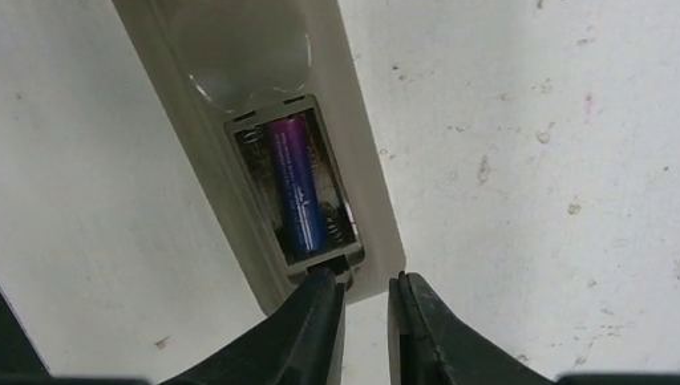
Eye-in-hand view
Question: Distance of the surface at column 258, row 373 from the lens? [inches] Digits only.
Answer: 3.1

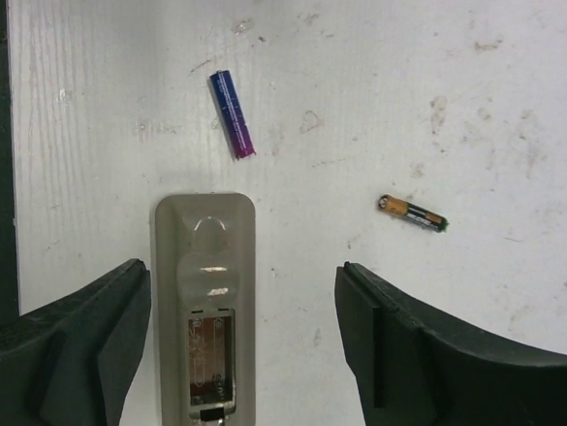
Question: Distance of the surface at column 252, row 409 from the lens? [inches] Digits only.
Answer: 8.7

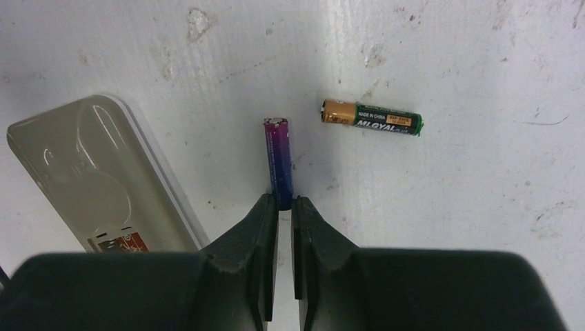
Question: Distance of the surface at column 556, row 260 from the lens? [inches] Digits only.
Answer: 6.6

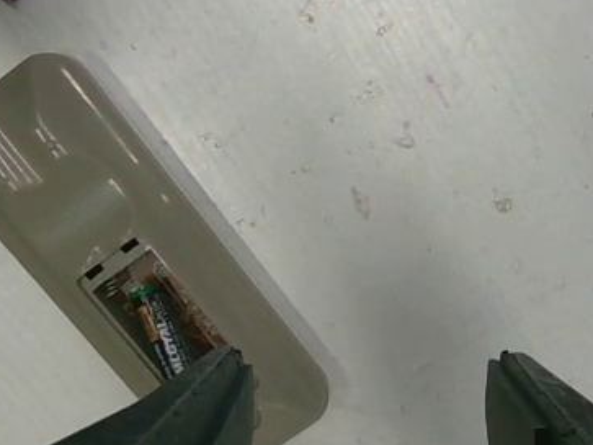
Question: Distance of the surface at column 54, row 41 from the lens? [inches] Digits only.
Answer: 8.5

